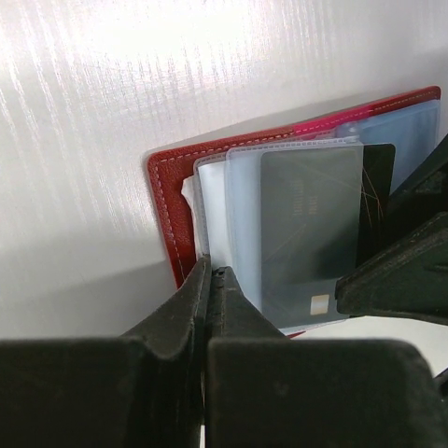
Where along the depth axis is the black card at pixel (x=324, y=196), counting from the camera in cm? Number only.
14.8

Does the end effector have to travel left to line up with the black card?
no

